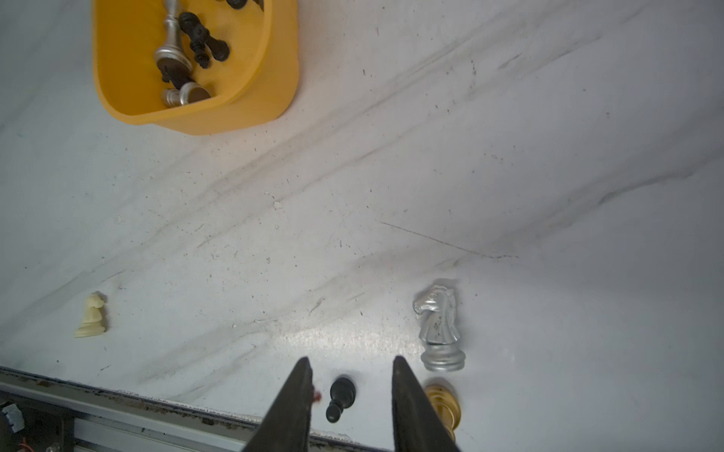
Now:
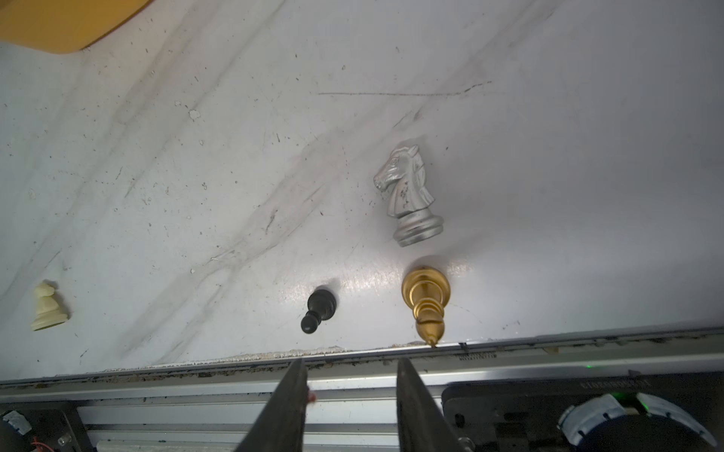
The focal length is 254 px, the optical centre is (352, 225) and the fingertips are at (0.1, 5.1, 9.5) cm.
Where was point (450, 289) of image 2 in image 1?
[461, 415]
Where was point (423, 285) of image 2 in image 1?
[438, 407]
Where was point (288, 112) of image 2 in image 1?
[354, 227]
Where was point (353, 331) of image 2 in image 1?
[364, 425]
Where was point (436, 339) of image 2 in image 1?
out of view
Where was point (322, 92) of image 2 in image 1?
[385, 222]
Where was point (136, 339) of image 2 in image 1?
[160, 370]
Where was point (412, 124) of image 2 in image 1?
[451, 268]
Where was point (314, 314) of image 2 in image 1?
[338, 404]
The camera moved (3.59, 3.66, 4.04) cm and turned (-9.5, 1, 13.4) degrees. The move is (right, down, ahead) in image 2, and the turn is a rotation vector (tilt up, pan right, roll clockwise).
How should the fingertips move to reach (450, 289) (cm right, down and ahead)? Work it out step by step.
Same point in image 1: (461, 415)
Lens distortion: small, but non-square pixels can throw off triangulation
Depth by eye ~ 15.6 cm
Right of the camera ~ 6.1 cm
Down from the camera ~ 3.7 cm
From the fingertips = (right, down, depth) - fingertips = (6.1, 3.7, 15.6) - (0.1, 5.1, 9.5) = (6.0, -1.4, 6.1) cm
Between the fingers? no
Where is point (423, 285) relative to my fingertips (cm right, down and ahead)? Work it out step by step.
Same point in image 1: (438, 407)
Lens distortion: small, but non-square pixels can throw off triangulation
Depth by eye ~ 15.0 cm
Right of the camera ~ 4.2 cm
Down from the camera ~ 3.3 cm
From the fingertips = (right, down, depth) - fingertips = (4.2, 3.3, 15.0) - (0.1, 5.1, 9.5) = (4.1, -1.8, 5.5) cm
Between the fingers? no
